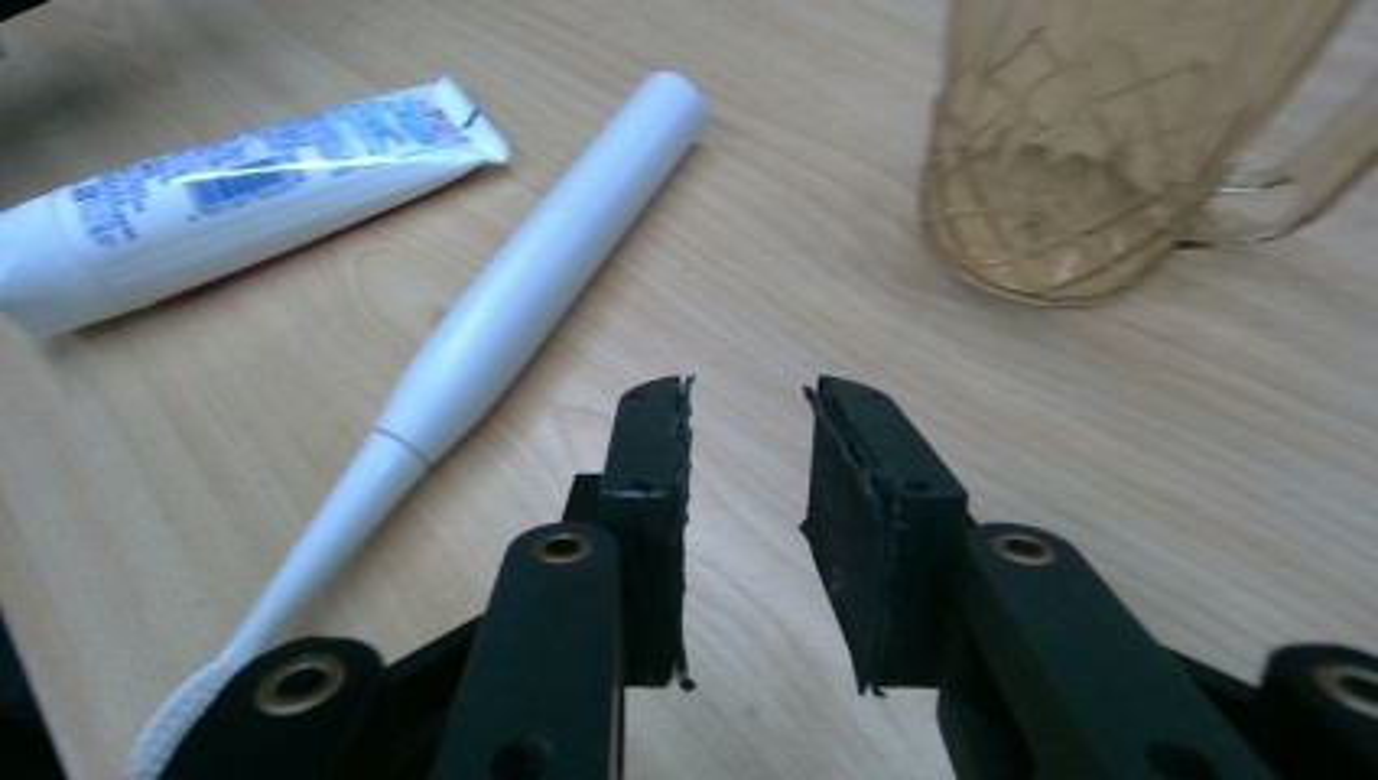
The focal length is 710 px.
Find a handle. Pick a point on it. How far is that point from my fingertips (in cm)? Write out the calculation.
Where the fingertips would meet: at (743, 430), depth: about 11.2 cm
Handle: at (537, 284), depth: about 19.4 cm
Forward = object depth - fingertip depth = 19.4 - 11.2 = 8.2 cm
Right of the fingertips: about -5.0 cm
Down from the fingertips: about -3.5 cm
Straight-line distance = sqrt(forward^2 + right^2 + down^2) = sqrt(8.2^2 + (-5.0)^2 + (-3.5)^2) = 10.2 cm
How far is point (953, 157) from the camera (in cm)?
18.0
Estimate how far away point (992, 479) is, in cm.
16.8
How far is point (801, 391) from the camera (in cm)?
18.7
